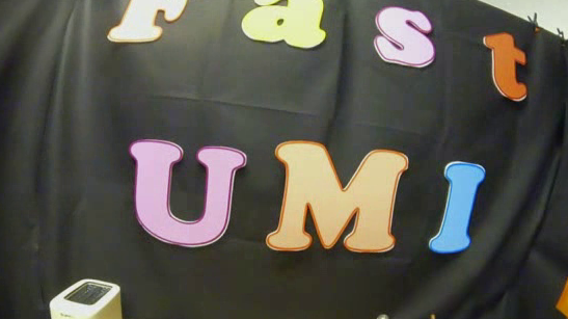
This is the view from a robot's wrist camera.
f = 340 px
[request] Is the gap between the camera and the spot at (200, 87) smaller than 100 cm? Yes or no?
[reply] Yes
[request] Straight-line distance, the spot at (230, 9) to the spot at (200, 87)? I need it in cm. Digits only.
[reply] 27.7
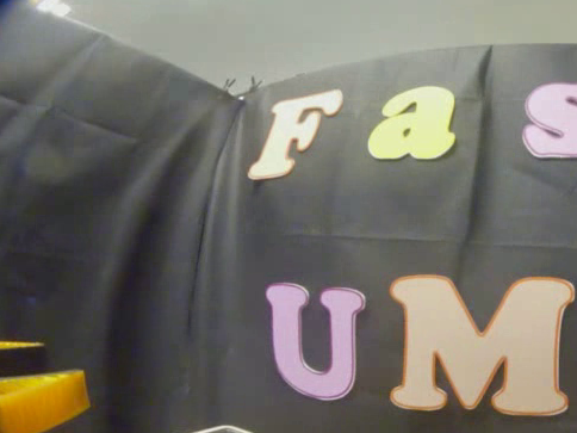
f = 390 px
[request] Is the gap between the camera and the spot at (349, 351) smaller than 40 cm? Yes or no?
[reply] No
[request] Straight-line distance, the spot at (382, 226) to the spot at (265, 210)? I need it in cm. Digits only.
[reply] 33.6
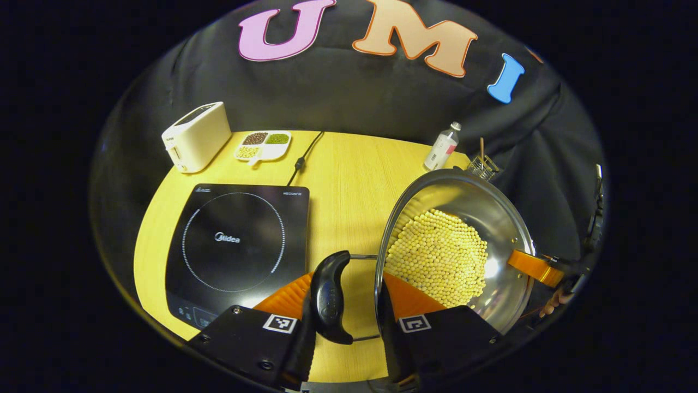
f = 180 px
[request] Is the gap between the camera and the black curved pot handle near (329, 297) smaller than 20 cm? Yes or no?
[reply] Yes
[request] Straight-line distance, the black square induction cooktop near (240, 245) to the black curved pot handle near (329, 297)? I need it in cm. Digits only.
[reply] 20.7
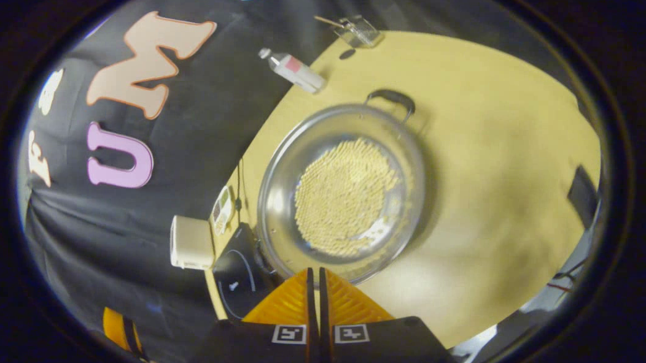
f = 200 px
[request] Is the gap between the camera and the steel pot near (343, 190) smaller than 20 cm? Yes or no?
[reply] No
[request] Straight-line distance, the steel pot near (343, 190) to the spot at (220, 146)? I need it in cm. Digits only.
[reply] 50.1
